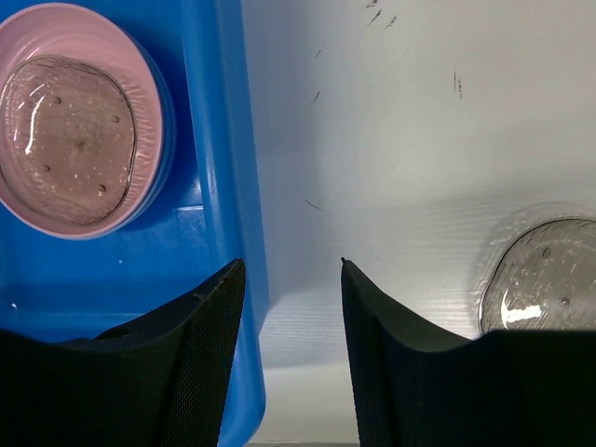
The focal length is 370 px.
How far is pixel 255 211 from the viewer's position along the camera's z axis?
1.076 ft

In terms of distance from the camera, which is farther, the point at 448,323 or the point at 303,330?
the point at 303,330

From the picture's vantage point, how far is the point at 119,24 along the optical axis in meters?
0.34

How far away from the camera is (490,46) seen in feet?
0.96

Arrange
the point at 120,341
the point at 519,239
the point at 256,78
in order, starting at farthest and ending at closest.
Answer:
the point at 256,78 > the point at 519,239 > the point at 120,341

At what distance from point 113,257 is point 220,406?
12.63 inches

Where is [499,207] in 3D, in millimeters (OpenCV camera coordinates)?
(164, -12, 309)

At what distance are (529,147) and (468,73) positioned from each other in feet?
0.26

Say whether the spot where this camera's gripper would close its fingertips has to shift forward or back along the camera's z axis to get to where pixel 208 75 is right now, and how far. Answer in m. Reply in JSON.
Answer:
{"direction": "forward", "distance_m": 0.044}

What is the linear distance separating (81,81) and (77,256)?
0.18 meters

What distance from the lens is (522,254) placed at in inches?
12.03

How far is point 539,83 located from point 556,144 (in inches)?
2.02

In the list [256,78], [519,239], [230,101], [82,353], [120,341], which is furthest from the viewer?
[256,78]

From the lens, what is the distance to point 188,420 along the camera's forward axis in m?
0.08

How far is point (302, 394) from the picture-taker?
0.37m

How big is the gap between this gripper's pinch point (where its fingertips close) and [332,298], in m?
0.21

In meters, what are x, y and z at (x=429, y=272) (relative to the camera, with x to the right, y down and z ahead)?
(0.111, 0.046, 0.327)

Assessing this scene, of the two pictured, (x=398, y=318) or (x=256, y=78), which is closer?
(x=398, y=318)

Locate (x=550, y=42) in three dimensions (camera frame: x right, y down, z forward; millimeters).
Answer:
(192, -140, 284)

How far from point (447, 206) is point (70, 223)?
0.34 meters

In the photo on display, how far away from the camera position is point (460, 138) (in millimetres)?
306

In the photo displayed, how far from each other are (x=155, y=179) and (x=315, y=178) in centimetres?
13.9

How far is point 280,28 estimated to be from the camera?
1.046 feet

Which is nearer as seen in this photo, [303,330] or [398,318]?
[398,318]

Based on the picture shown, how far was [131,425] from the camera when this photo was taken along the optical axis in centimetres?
6.1

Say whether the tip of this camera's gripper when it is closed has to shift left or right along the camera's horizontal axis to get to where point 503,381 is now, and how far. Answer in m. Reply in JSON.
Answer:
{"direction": "right", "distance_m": 0.024}

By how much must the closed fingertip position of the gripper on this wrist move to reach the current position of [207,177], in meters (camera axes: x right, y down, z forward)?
(-0.048, -0.043, 0.050)
